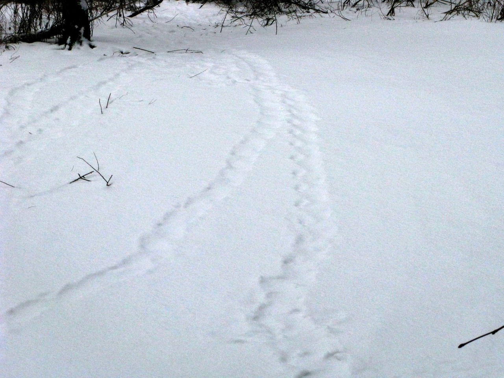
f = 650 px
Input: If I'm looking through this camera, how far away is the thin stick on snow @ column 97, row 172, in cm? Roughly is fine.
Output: 456 centimeters
